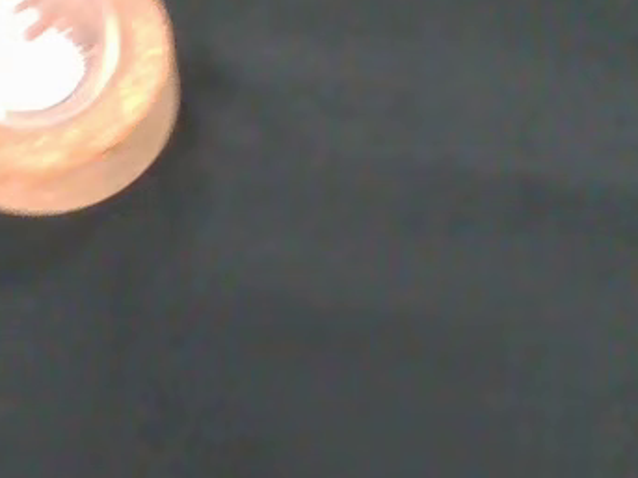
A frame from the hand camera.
What is the depth value of the spot at (499, 471)? Answer in a sentence.
In this image, the depth of the spot at (499, 471) is roughly 30.9 cm.
Please compute the straight-line distance between the spot at (17, 54) and the spot at (231, 406). Answer in a sentence.
Going straight from the spot at (17, 54) to the spot at (231, 406) covers 11.1 cm.
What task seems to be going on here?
Unclear, perhaps approaching a round object
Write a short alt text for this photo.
A round, peach-coloured object with a bright white centre sits at the top left of a plain dark surface.
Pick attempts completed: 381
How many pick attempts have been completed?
381 pick attempts have been completed.
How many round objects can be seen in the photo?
There is one round object, partly in view.
Could you estimate how far the spot at (17, 54) is from the camera? Answer in a sentence.
From the viewpoint of this photo, the spot at (17, 54) is 29.9 cm away.
